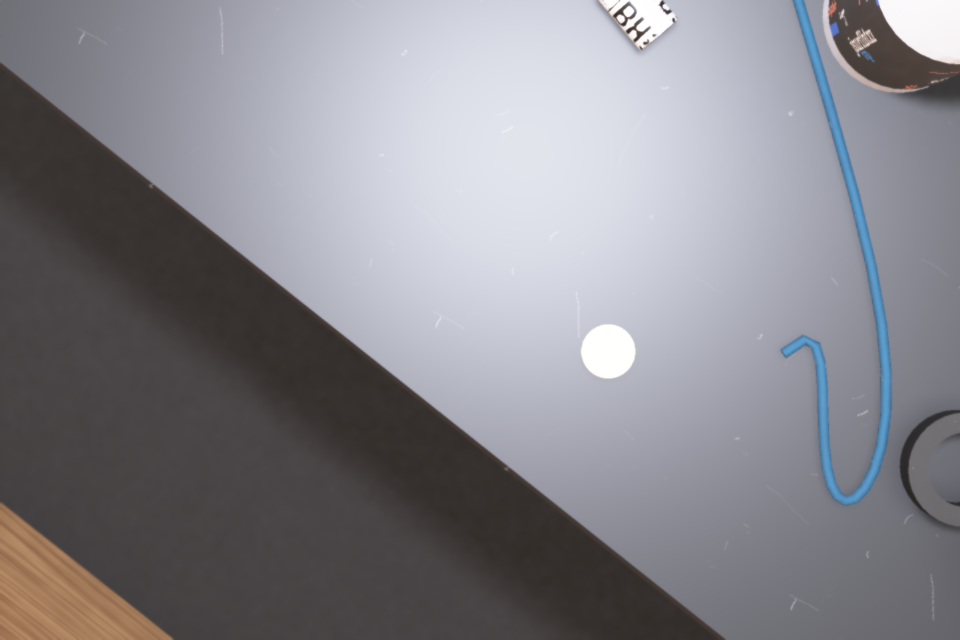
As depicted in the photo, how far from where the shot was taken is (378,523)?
1645mm

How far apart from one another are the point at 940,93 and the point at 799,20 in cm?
7.0

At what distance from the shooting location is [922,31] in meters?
0.78

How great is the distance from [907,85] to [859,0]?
0.226 ft

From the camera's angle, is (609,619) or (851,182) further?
(609,619)

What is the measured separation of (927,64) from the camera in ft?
2.69

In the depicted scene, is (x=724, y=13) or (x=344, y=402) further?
(x=344, y=402)

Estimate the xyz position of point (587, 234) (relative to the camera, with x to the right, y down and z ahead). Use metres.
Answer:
(0.047, -0.037, 0.926)

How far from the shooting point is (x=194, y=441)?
164.3cm

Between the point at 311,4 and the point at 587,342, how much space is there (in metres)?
0.19

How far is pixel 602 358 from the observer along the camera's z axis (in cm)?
92.5

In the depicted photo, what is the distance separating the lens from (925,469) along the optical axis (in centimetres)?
90.9

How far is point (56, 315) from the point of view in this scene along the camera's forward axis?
5.385 ft

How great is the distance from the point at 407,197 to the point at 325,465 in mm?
743

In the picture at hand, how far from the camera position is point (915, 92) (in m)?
0.93

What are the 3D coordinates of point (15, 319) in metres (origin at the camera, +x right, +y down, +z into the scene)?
(-0.359, 0.000, 1.642)

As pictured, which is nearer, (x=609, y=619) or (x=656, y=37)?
(x=656, y=37)

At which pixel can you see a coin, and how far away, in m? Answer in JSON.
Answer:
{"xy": [608, 351], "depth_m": 0.925}
